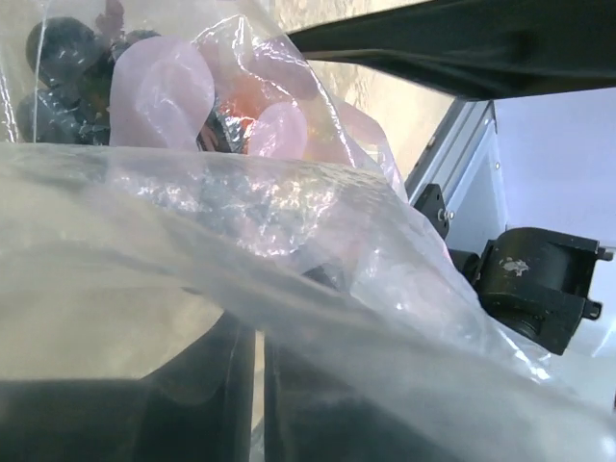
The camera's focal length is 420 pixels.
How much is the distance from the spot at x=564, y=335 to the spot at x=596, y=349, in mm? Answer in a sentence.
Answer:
I'd say 21 millimetres.
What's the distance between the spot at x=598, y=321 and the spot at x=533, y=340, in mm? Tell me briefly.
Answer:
Straight line: 44 millimetres.
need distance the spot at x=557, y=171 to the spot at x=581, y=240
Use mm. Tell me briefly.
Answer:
Somewhere around 303 millimetres.
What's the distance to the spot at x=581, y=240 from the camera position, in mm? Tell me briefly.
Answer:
About 320 millimetres.
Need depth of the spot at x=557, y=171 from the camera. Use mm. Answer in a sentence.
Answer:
The camera is 578 millimetres from the spot at x=557, y=171.
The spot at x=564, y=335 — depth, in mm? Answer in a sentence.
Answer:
The spot at x=564, y=335 sits about 295 millimetres away.
